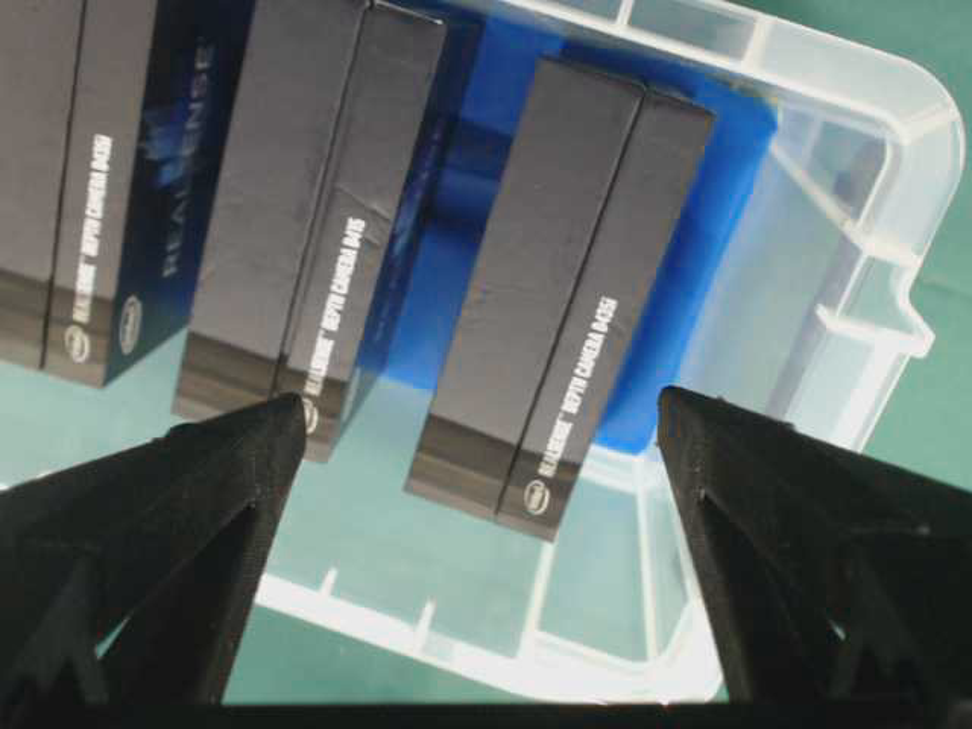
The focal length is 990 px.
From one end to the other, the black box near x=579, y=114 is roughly 14.2 centimetres.
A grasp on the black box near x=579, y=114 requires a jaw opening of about 2.9 centimetres.
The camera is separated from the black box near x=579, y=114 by 28.1 centimetres.
